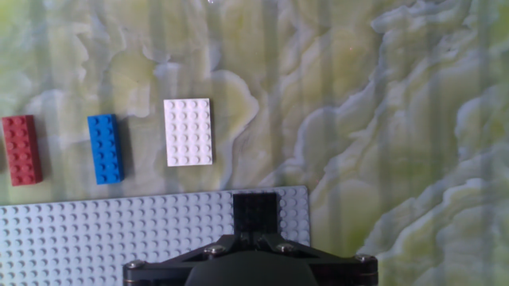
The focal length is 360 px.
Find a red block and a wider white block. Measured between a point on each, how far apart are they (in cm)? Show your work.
Red block: at (19, 149), depth ≈ 24.5 cm
Wider white block: at (188, 132), depth ≈ 25.8 cm
Difference in the image plane ≈ 11.3 cm
Depth difference = 25.8 − 24.5 = 1.3 cm
Total distance = √(difference in the image plane² + depth difference²) = √(11.3² + 1.3²) = 11.4 cm
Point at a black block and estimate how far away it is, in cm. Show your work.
Position in the image: (254, 214)
Opposite edges: (234, 214), (278, 212)
Apparent span = √((278 − 234)² + (214 − 212)²) = 44 px
Actual span ≈ 3.2 cm
Depth = focal length × actual span ÷ apparent span = 360 × 3.2 ÷ 44 = 26.2 cm
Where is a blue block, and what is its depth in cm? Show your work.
Position in the image: (105, 148)
Opposite edges: (101, 114), (111, 183)
Apparent span = √((111 − 101)² + (183 − 114)²) = 70 px
Actual span ≈ 4.8 cm
Depth = focal length × actual span ÷ apparent span = 360 × 4.8 ÷ 70 = 24.7 cm
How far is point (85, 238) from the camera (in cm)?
25.9
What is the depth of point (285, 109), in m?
0.26
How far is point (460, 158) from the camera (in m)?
0.28
